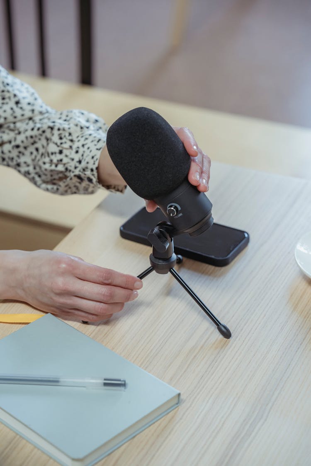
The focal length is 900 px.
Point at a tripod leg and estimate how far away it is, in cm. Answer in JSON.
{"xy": [202, 305], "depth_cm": 96.9}
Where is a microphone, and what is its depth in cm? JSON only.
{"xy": [158, 168], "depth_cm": 90.8}
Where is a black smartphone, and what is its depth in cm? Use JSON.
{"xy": [188, 245], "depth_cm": 106.6}
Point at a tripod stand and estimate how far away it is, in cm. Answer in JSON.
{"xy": [168, 263], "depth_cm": 97.0}
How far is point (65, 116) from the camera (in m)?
1.215
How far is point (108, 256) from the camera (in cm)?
106.3
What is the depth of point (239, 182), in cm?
121.9
